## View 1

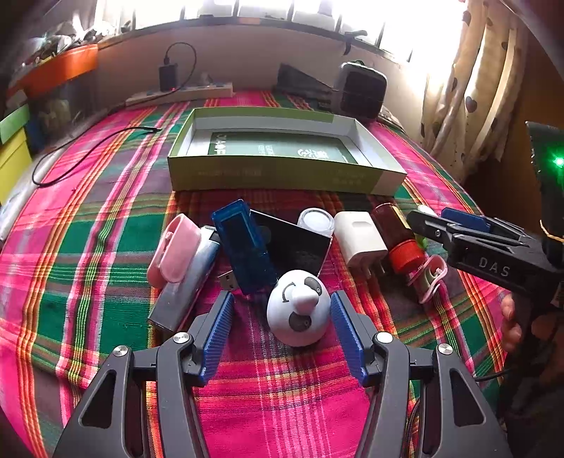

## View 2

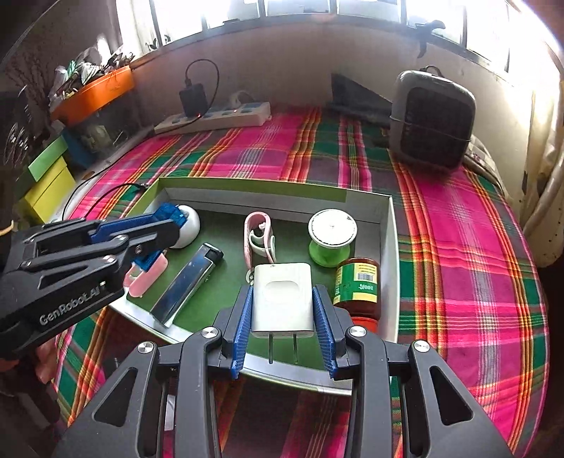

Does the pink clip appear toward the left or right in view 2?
left
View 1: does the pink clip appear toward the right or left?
left
